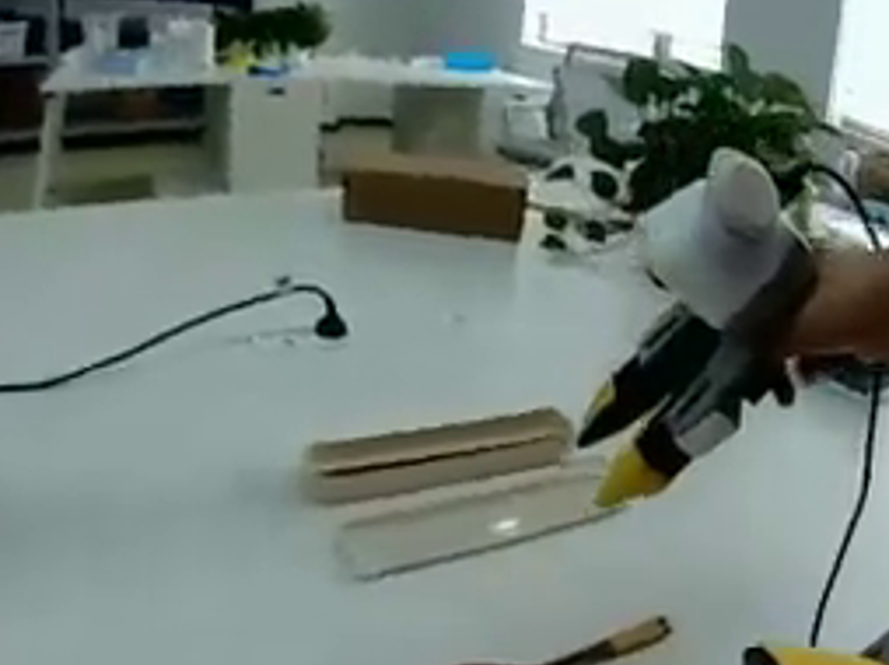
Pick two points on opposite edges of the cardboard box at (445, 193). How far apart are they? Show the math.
True size ≈ 29.7 cm
Opposite edges: (343, 183), (524, 202)
Size in pixels = √((524 − 343)² + (202 − 183)²) = 182 px
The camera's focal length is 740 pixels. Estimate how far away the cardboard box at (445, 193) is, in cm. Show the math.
Distance = focal length × true size / size in pixels = 740 × 29.7 / 182 = 120.8 cm
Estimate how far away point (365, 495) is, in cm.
56.9
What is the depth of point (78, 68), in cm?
338.5
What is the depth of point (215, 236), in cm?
111.6
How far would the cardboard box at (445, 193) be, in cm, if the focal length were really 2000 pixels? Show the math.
Distance = focal length × true size / size in pixels = 2000 × 29.7 / 182 = 326.4 cm
